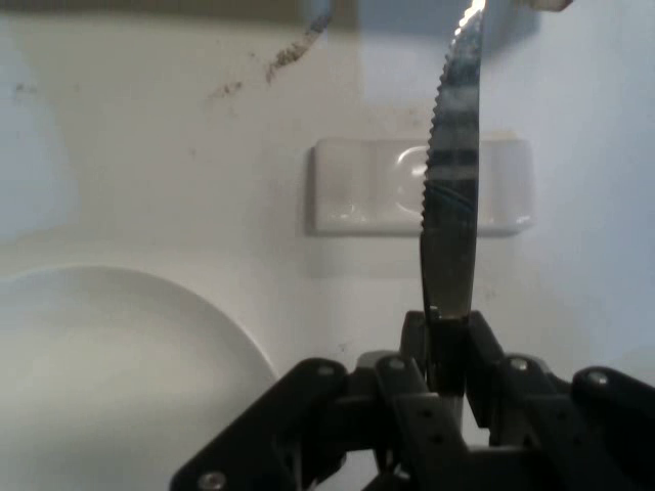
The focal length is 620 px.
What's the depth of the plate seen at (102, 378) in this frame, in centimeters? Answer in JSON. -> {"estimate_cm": 28.2}
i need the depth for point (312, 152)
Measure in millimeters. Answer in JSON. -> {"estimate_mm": 303}
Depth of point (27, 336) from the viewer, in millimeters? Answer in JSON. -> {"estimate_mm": 276}
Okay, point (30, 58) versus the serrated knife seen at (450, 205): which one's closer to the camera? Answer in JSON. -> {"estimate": "serrated knife seen at (450, 205)"}
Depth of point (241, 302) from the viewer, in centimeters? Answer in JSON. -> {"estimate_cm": 29.4}
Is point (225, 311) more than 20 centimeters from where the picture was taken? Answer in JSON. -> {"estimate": true}
